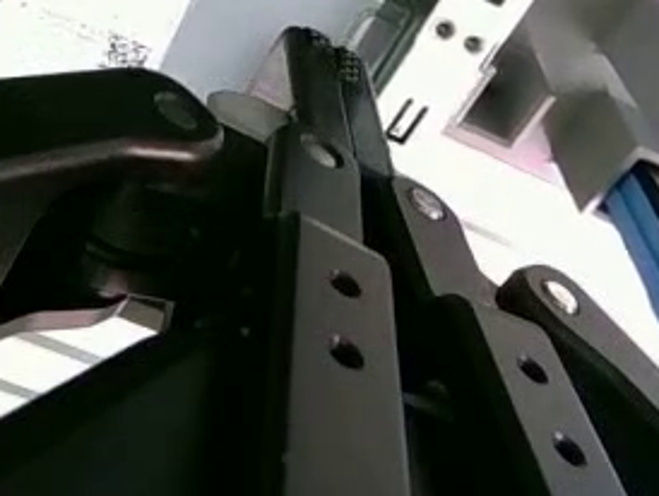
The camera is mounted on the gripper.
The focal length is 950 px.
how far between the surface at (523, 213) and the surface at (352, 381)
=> 371 millimetres.
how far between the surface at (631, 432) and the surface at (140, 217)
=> 59 millimetres.
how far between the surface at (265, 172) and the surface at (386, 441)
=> 50 millimetres.
